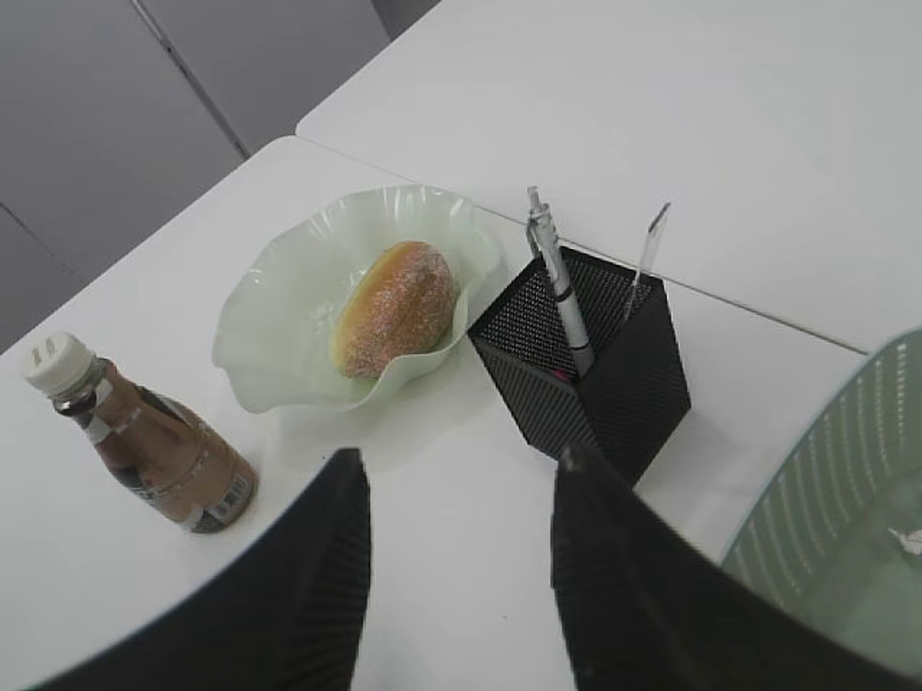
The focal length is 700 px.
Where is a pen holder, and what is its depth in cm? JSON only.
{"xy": [628, 402], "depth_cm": 35.1}
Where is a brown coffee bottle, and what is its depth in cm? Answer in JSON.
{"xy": [151, 442], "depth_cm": 41.4}
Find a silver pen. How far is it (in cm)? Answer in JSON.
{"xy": [542, 233], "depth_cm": 36.3}
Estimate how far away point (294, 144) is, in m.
0.813
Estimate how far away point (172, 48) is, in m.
1.243
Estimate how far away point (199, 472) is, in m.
0.437
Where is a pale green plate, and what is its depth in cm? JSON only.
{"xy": [280, 313], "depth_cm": 56.2}
